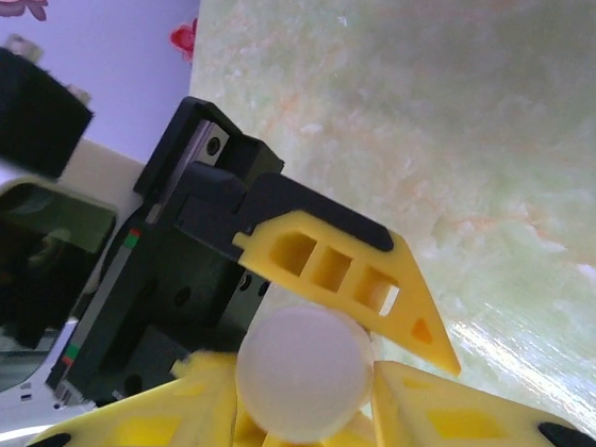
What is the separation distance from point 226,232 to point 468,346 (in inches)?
7.63

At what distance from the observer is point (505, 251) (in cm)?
22.5

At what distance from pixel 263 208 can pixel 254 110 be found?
0.350 m

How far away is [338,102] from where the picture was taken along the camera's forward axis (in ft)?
1.085

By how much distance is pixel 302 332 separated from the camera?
0.082 metres

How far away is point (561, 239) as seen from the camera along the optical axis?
0.202m

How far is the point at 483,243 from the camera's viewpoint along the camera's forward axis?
235 mm

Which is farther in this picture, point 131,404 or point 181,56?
point 181,56

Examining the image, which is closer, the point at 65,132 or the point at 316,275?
the point at 65,132

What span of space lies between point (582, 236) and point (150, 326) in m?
0.194

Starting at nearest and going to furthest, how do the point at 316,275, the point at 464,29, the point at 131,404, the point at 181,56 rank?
1. the point at 131,404
2. the point at 316,275
3. the point at 464,29
4. the point at 181,56

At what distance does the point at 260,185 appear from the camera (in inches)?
4.30

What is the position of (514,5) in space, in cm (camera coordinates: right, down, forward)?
(11.4, -11.5, 21.7)

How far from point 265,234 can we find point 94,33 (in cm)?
61.0

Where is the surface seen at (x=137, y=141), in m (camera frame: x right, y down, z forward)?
(-0.261, -0.134, 0.669)

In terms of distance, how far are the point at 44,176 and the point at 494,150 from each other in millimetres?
220

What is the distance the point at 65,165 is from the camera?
0.082 metres

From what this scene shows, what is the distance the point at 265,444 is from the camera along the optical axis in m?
0.098

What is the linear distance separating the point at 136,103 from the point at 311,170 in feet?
1.355

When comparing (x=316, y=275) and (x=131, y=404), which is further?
(x=316, y=275)

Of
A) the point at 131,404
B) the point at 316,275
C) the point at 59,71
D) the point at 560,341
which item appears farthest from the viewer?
the point at 59,71

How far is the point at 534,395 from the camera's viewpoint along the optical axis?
21.4 centimetres

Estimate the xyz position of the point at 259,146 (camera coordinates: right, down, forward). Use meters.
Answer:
(-0.013, -0.026, 0.140)
